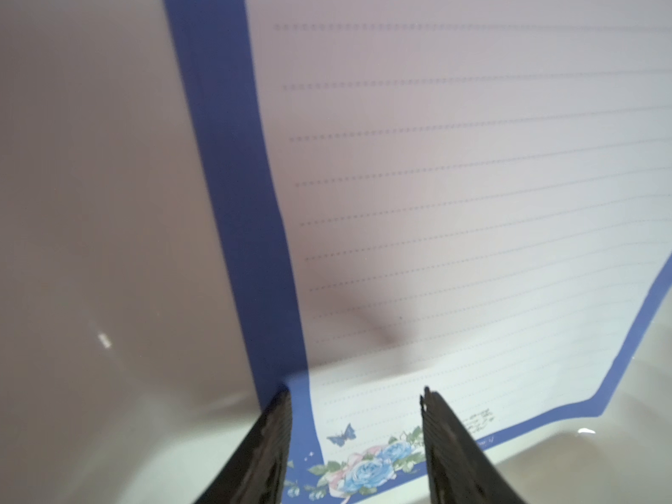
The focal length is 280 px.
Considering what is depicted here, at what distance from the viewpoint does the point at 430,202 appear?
75mm

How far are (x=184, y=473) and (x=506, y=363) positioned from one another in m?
0.13

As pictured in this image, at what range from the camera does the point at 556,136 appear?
0.07 meters

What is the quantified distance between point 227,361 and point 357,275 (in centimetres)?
4.5

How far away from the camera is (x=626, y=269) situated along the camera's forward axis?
0.10 metres

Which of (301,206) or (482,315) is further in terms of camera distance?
(482,315)

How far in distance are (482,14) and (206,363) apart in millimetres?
106

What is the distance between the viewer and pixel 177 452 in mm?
97

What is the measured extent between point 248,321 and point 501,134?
0.08m

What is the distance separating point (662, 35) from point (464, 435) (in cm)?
10.9

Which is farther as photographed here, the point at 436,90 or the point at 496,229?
the point at 496,229

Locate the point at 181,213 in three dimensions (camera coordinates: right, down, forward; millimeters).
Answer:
(-34, -8, 66)

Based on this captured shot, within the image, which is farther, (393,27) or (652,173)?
(652,173)

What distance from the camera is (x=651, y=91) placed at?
72 millimetres

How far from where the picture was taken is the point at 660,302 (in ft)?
0.39

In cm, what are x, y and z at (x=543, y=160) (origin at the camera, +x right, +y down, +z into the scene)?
(5.8, -2.4, 7.5)

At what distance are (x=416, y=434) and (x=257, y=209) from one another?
0.12 metres

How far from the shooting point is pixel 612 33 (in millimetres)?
64

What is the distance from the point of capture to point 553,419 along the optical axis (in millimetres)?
148

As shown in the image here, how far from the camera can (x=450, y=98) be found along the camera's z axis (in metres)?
0.06

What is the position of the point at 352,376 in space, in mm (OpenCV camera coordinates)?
(6, 41, 100)
